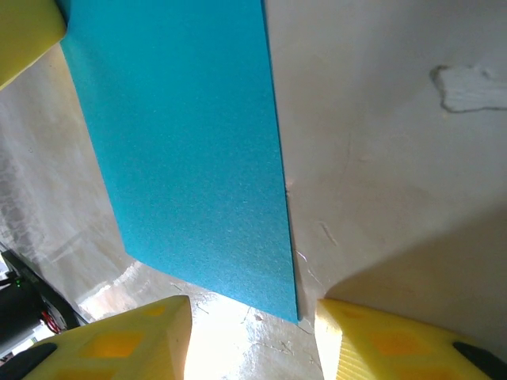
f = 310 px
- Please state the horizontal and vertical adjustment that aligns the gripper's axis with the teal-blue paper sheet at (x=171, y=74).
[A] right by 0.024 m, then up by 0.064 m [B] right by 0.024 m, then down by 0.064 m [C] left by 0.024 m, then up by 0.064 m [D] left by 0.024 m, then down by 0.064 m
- C
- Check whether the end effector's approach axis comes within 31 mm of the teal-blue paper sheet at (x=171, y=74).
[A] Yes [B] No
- B
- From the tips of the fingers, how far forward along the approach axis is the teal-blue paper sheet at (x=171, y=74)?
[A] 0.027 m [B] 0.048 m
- A
